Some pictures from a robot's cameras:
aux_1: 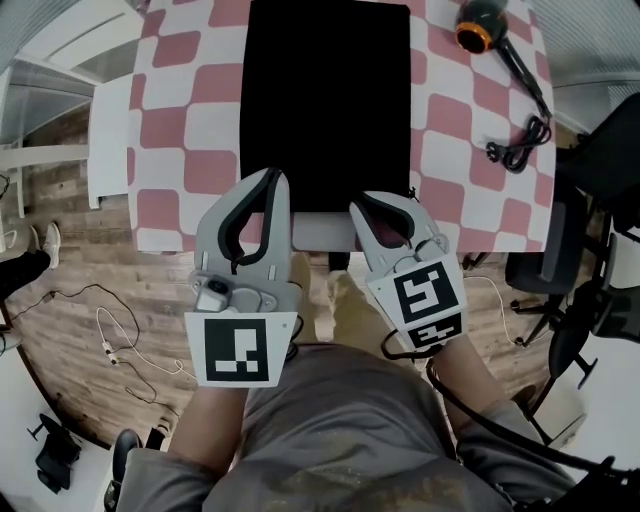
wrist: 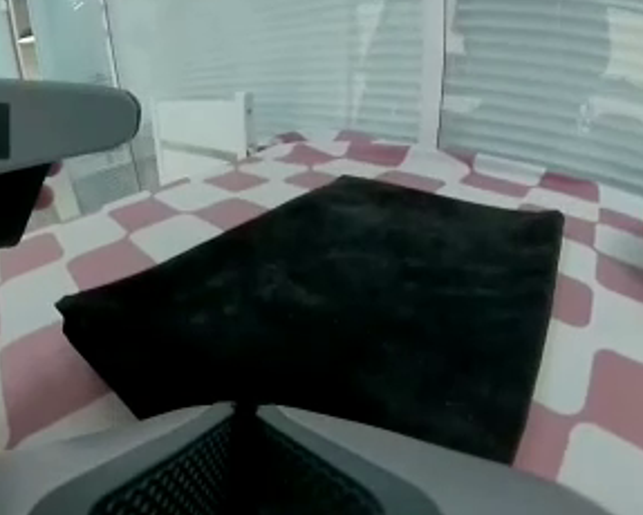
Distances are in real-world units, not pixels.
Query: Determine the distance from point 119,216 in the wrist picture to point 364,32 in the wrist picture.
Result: 482 mm
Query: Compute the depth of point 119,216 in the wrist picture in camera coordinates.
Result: 335 mm
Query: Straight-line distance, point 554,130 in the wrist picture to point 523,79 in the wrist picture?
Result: 84 mm
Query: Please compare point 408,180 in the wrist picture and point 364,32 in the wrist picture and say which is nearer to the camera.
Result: point 408,180 in the wrist picture
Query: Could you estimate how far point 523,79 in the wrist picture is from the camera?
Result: 425 mm
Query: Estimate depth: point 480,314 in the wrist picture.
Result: 199 mm
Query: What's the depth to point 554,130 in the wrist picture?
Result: 432 mm
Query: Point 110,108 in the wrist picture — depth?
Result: 106 mm
